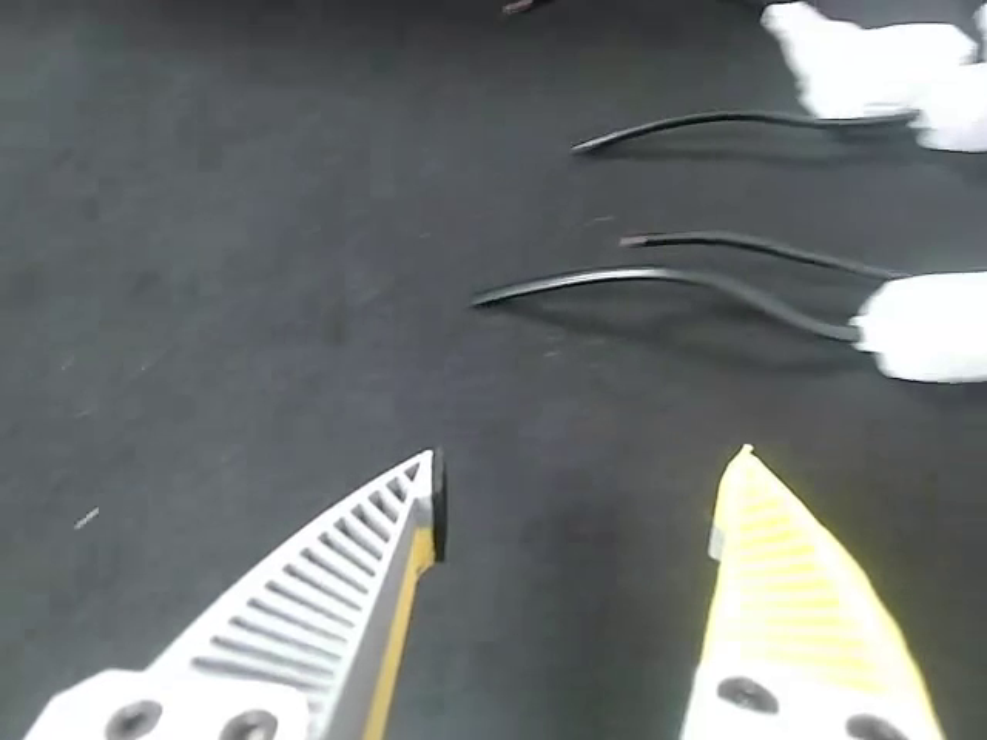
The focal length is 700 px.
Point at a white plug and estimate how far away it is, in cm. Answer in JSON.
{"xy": [926, 327], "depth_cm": 21.2}
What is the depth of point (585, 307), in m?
0.232
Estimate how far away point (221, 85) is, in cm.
27.4
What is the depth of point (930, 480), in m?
0.209
